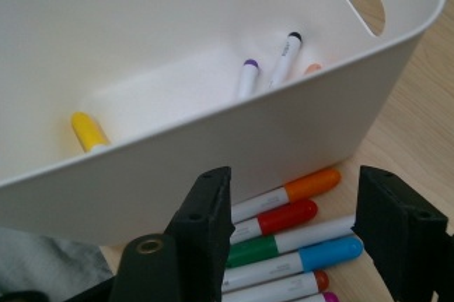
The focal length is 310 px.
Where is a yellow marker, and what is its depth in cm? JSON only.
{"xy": [88, 133], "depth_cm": 26.3}
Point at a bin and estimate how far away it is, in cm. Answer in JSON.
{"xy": [184, 160], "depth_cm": 14.2}
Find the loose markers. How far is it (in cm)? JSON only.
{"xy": [301, 255], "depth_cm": 22.2}
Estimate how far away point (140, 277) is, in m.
0.059
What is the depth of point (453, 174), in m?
0.255
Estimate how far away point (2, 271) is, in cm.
26.7
